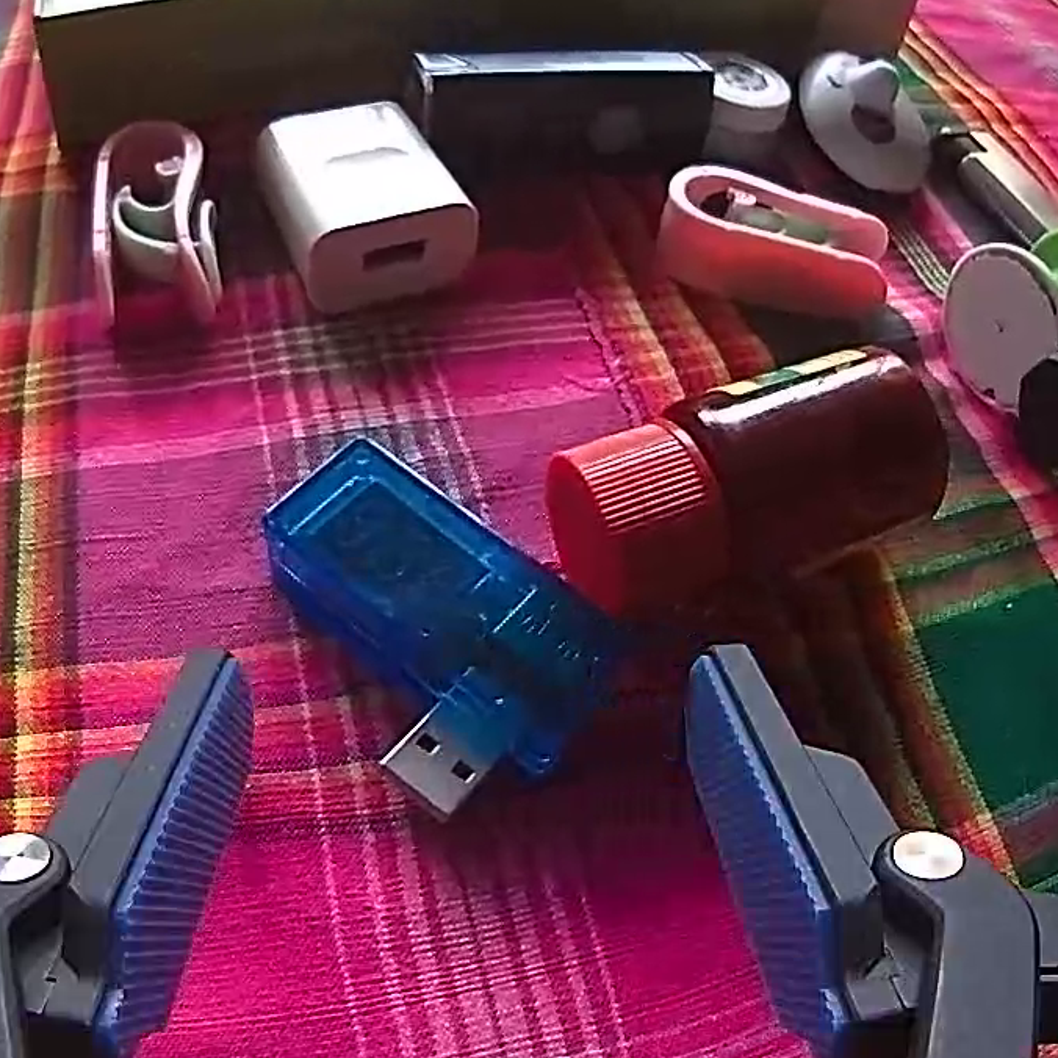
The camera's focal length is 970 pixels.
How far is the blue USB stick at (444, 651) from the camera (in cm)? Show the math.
Actual size ≈ 5.2 cm
Edge pixels: (268, 512), (567, 749)
Apparent size = √((567 − 268)² + (749 − 512)²) = 382 px
Distance from the camera = focal length × actual size / apparent size = 970 × 5.2 / 382 = 13.2 cm
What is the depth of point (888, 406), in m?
0.13
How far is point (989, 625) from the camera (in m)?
0.14
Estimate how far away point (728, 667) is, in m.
0.11
